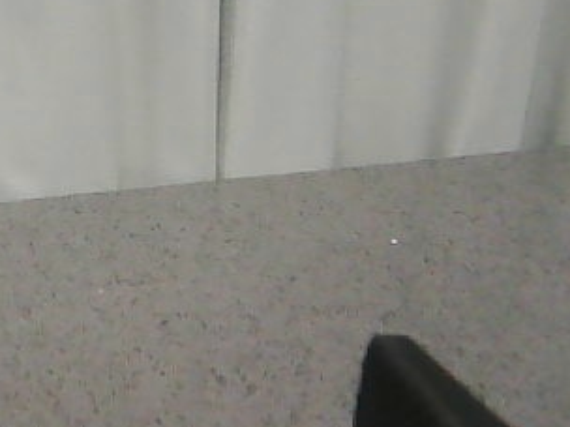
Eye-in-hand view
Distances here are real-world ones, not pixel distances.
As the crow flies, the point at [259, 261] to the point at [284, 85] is 0.144m.
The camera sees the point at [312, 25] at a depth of 0.632m.
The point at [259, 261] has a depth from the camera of 0.563m.
